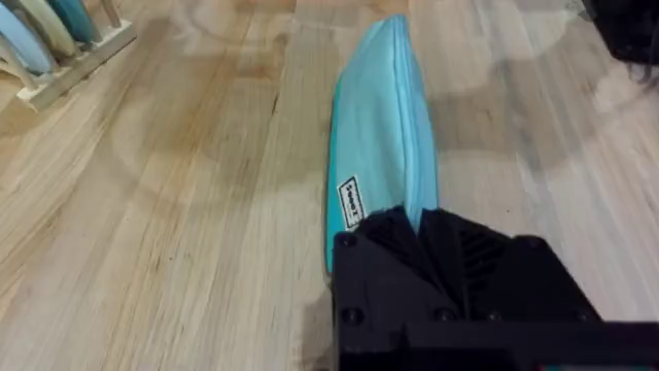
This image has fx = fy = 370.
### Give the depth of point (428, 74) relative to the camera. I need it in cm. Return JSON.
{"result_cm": 39.6}

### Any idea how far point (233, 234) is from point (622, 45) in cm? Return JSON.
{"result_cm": 49.1}

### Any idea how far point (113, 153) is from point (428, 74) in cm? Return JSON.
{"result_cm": 31.0}

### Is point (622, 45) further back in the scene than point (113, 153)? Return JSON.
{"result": true}

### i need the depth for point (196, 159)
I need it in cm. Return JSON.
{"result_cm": 31.2}

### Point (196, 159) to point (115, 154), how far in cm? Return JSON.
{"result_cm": 6.5}

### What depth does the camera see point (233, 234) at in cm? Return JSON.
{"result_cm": 27.7}

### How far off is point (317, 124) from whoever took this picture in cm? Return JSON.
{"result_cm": 34.4}

